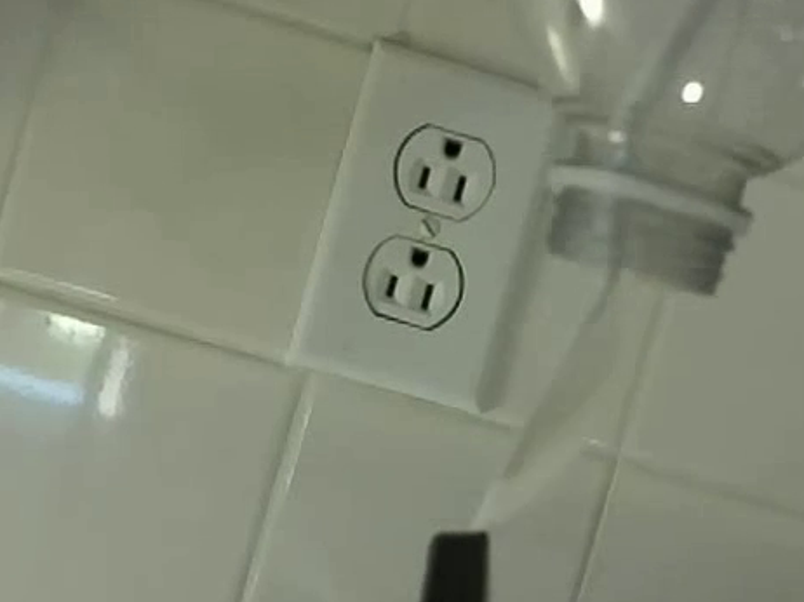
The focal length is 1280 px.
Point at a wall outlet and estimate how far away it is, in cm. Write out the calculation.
Position in the image: (434, 227)
Opposite edges: (387, 386), (478, 70)
Apparent size = sqrt((478 - 387)^2 + (386 - 70)^2) = 329 px
True size ≈ 11.1 cm
Depth = focal length * true size / apparent size = 1280 * 11.1 / 329 = 43.2 cm
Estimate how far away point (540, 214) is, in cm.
43.8
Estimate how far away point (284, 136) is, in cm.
42.9
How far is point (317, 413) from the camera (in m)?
0.436
